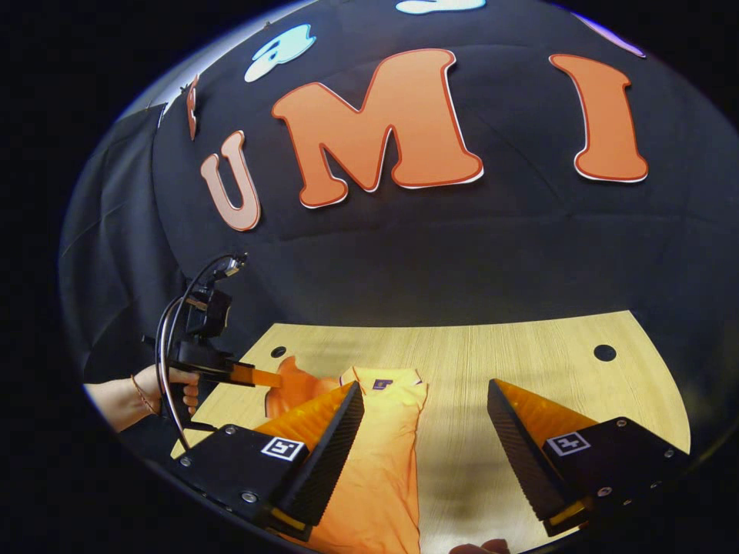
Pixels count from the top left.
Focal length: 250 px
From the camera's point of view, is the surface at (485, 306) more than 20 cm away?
Yes
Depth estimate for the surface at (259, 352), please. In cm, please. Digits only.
71.5
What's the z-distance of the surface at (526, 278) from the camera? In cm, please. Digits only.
42.0
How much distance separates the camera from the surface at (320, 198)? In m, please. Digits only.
0.479
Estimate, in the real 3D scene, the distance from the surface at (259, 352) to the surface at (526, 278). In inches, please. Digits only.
31.0
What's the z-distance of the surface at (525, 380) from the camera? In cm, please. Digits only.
34.4
